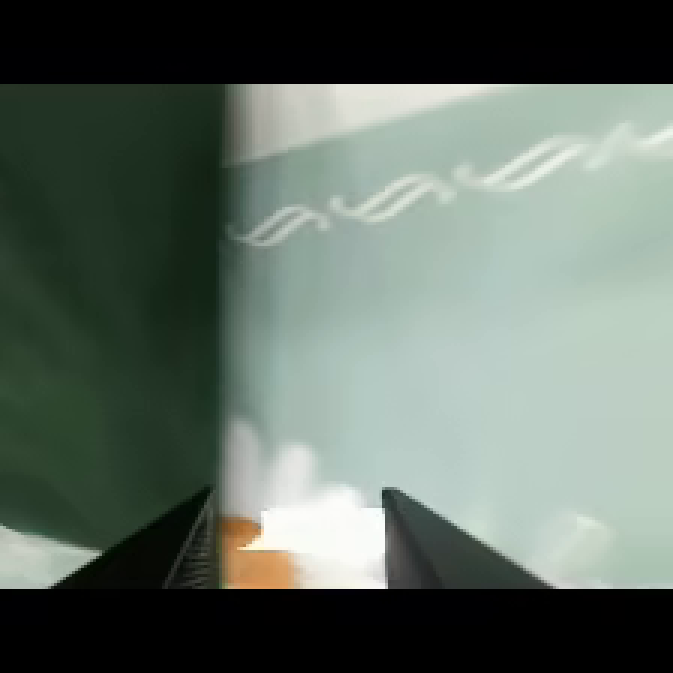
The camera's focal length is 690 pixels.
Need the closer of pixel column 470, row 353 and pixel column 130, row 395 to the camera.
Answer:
pixel column 470, row 353
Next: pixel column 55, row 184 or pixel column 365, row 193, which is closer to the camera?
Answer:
pixel column 365, row 193
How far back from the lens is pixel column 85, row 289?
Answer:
246 millimeters
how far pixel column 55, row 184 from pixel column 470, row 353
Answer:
146 millimeters
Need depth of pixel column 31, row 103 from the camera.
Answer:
218 millimeters
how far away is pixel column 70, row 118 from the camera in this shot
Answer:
216 millimeters
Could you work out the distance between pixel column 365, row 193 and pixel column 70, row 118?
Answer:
99 millimeters
